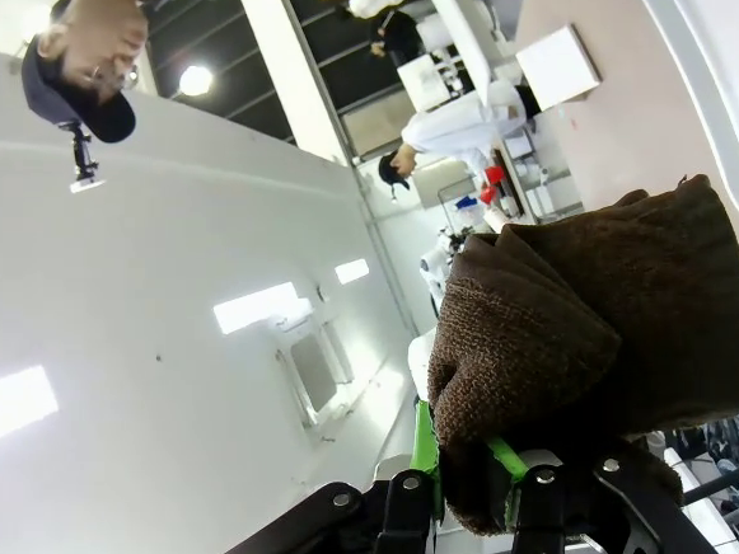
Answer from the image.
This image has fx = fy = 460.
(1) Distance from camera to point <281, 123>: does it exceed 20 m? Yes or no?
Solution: no
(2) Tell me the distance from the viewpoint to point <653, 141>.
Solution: Looks like 51.2 cm.
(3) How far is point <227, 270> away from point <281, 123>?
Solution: About 445.2 cm apart.
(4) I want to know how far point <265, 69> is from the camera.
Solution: About 656.5 cm from the camera.
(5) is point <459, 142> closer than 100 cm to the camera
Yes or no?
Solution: no
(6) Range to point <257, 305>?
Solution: I'd say 305.5 cm.
